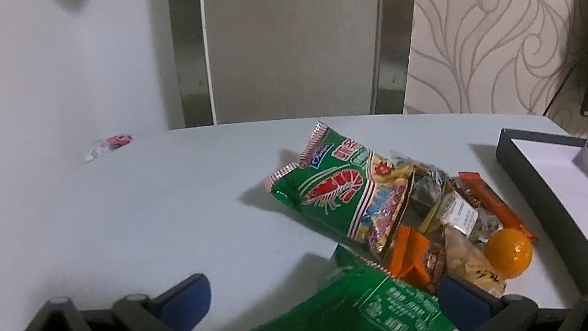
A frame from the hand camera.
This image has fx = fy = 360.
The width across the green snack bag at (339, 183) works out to 10.3 cm.
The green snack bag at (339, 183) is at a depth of 29.7 cm.
